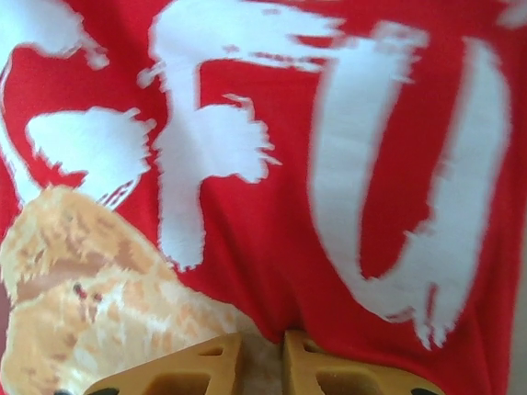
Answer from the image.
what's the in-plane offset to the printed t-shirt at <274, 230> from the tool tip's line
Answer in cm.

0.2 centimetres to the right, 3.6 centimetres up.

